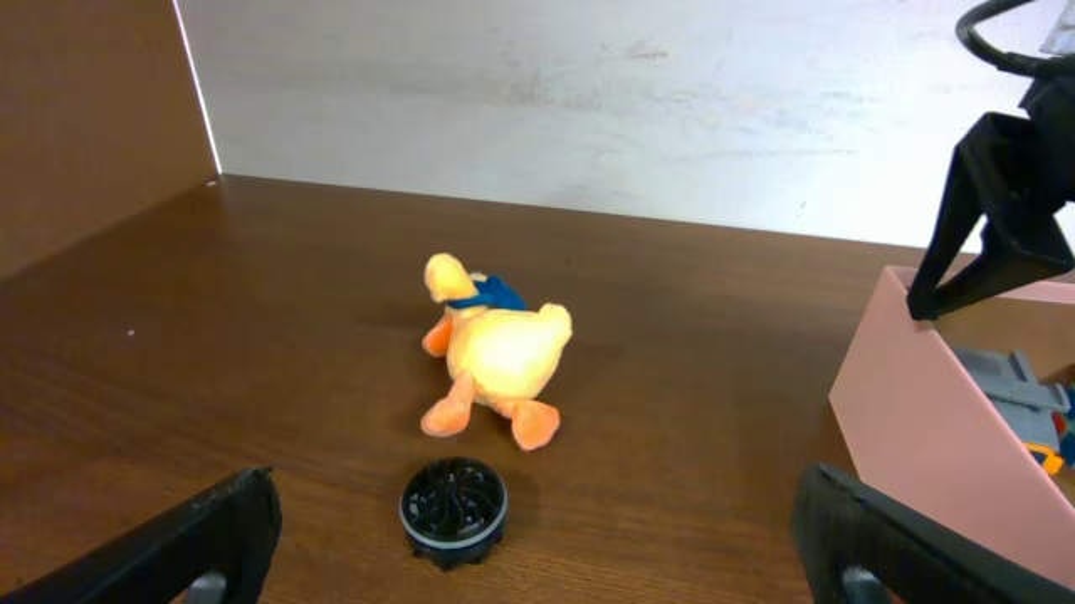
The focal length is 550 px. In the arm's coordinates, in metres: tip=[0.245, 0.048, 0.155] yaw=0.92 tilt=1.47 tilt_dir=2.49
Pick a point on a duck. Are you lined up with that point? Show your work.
Duck: at (498, 341)
Going straight down, the gripper lands: below the picture
Gap right in the picture ≈ -0.020 m
Gap up in the picture ≈ 0.198 m
Picture right, in the arm's axes = (cos(yaw), sin(yaw)) = (cos(0.92), sin(0.92)) = (0.606, 0.796)
Picture up, in the arm's axes = (-sin(yaw), cos(yaw)) = (-0.796, 0.606)
Move = gap right × picture right + gap up × picture up = -0.020 × (0.606, 0.796) + 0.198 × (-0.796, 0.606) = (-0.170, 0.104) m
Target = tip + move = (0.245, 0.048) + (-0.170, 0.104) = (0.075, 0.152) m
Distance to move = √((-0.170)² + 0.104²) = 0.199 m
Lined up (within 0.02 m)? 0.199 ≥ 0.02, so no
